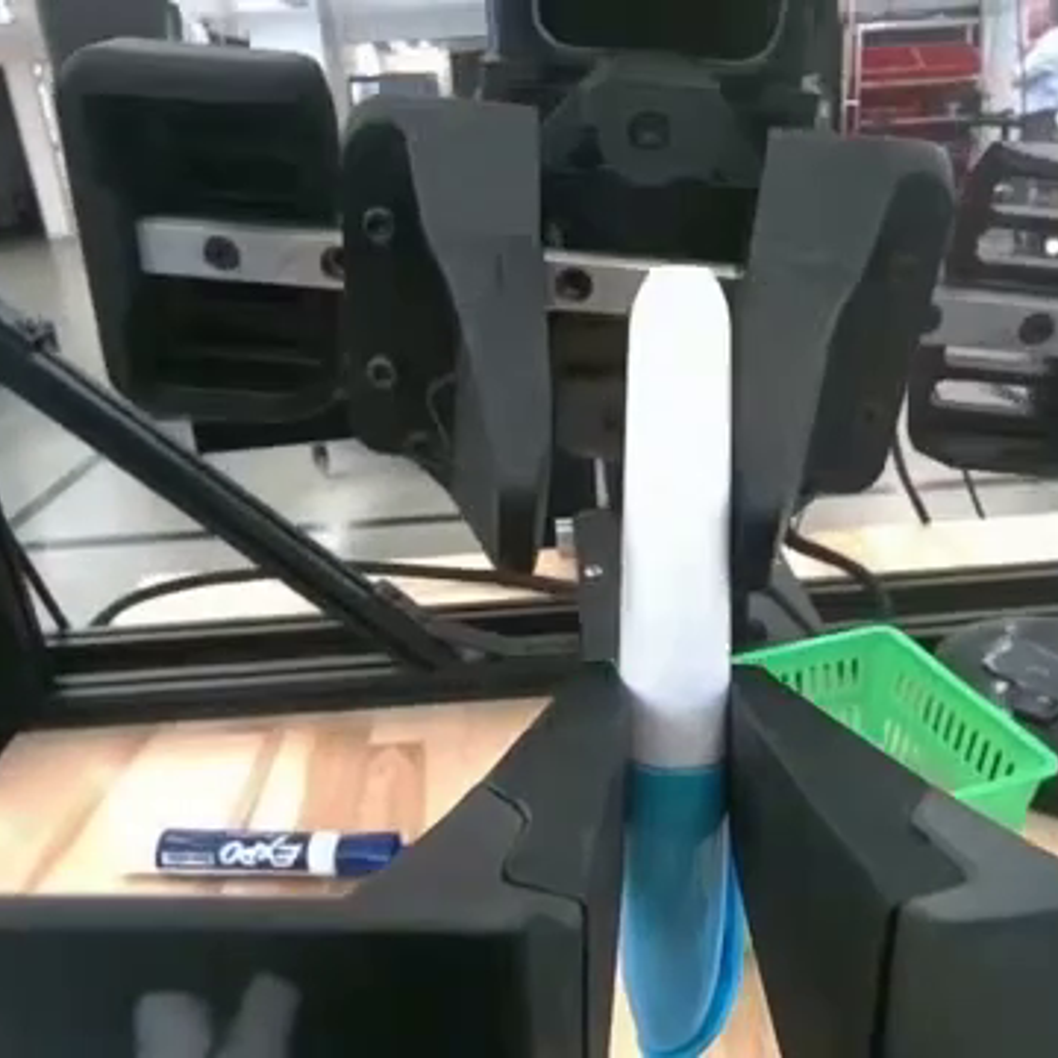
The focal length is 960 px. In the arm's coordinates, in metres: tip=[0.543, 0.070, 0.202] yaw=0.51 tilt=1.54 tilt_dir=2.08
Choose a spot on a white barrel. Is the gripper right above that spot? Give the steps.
White barrel: pixel (674, 504)
Going straight down, the gripper lands at: (672, 693)
Gap right in the picture: about -0.001 m
Gap up in the picture: about -0.011 m (measured in the arm's xy plane; from this camera angle, the point appears above the landing spot)
Picture right, in the arm's axes = (cos(yaw), sin(yaw)) = (cos(0.51), sin(0.51)) = (0.873, 0.488)
Picture up, in the arm's axes = (-sin(yaw), cos(yaw)) = (-0.488, 0.873)
Move = gap right * picture right + gap up * picture up = -0.001 * (0.873, 0.488) + (-0.011) * (-0.488, 0.873) = (0.004, -0.010) m
New position = tip + move = (0.543, 0.070) + (0.004, -0.010) = (0.547, 0.060) m
Length of the move = sqrt(0.004^2 + (-0.010)^2) = 0.011 m
Lined up (within 0.02 m)? 0.011 < 0.02, so yes
